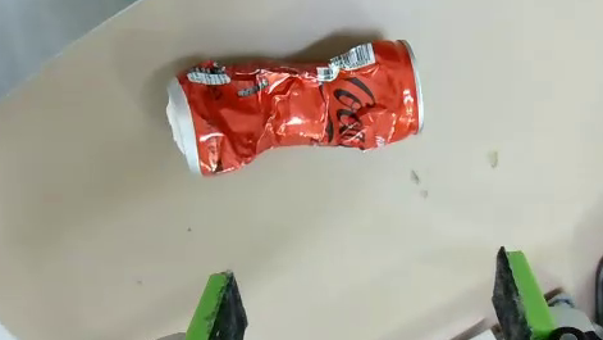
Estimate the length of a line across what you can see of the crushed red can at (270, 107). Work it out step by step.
Actual size ≈ 12.1 cm
Edge pixels: (169, 124), (418, 84)
Apparent size = √((418 − 169)² + (124 − 84)²) = 252 px
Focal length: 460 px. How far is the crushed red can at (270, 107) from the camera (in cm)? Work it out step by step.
Distance from the camera = focal length × actual size ÷ apparent size = 460 × 12.1 ÷ 252 = 22.1 cm
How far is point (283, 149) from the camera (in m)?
0.27
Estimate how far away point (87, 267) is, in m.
0.28
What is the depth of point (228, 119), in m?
0.21
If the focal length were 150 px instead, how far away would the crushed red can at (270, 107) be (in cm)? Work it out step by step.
Distance from the camera = focal length × actual size ÷ apparent size = 150 × 12.1 ÷ 252 = 7.2 cm
